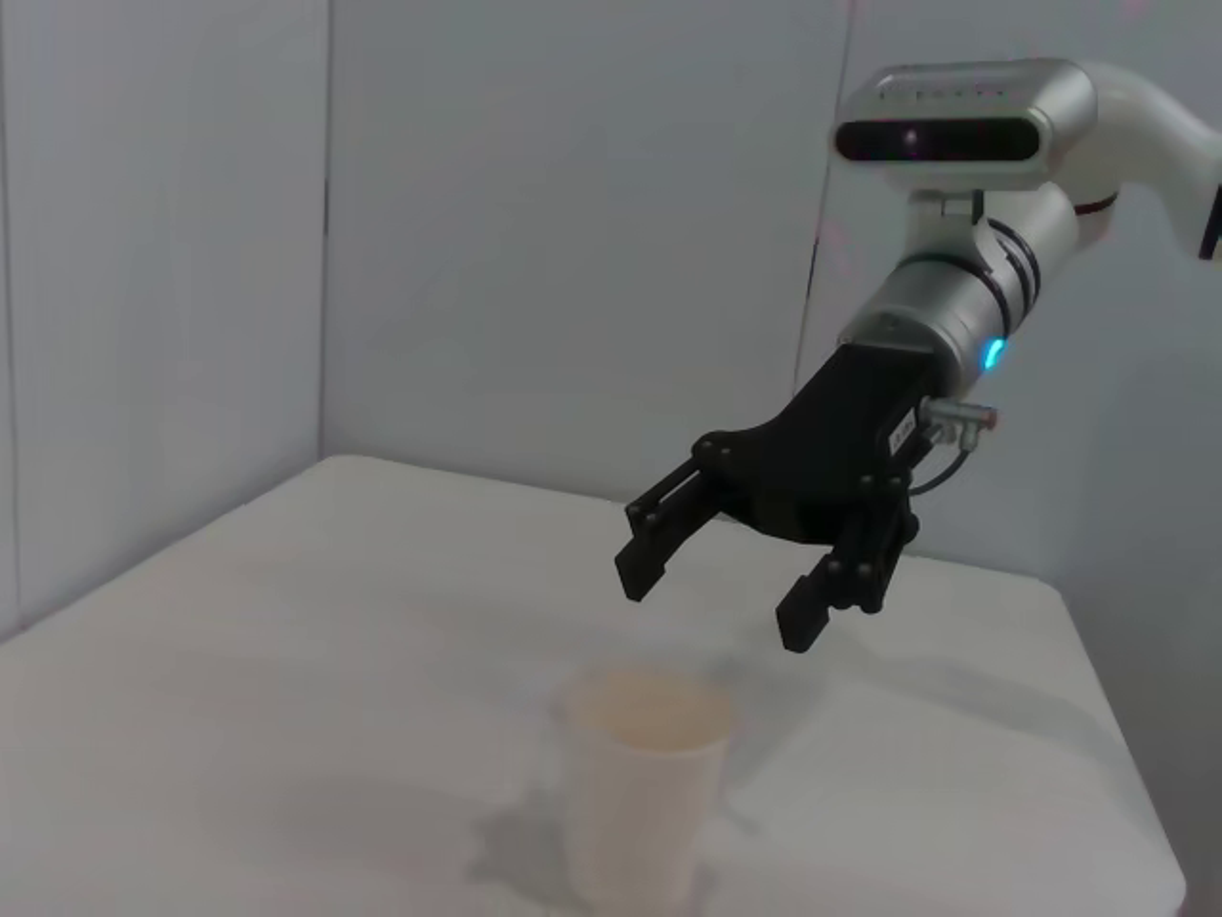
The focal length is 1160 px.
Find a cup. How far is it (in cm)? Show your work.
Location: (644, 784)
Opposite edges: (564, 789), (716, 789)
Apparent size = 716 - 564 = 152 px
Real size: about 6.0 cm
Depth = focal length * real size / apparent size = 1160 * 6.0 / 152 = 45.8 cm
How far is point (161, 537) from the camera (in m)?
0.75
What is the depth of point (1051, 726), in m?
0.68
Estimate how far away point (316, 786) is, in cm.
52.1
